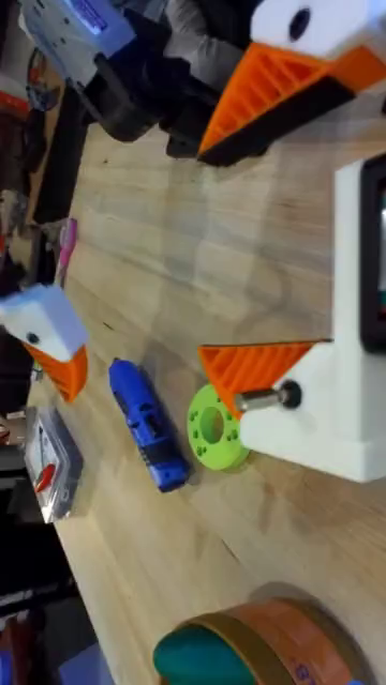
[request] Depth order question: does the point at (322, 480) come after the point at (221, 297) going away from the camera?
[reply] no
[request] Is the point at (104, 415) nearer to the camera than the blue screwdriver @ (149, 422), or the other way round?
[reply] the blue screwdriver @ (149, 422)
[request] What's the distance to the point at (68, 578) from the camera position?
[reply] roughly 2.416 meters
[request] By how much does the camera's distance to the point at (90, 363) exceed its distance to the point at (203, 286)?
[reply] roughly 0.240 meters
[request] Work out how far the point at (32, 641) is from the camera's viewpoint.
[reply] roughly 2.898 meters
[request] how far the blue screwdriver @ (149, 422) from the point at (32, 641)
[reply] roughly 3.421 meters
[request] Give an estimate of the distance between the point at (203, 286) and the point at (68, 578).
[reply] roughly 2.595 meters
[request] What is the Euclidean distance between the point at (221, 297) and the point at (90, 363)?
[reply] roughly 0.357 meters
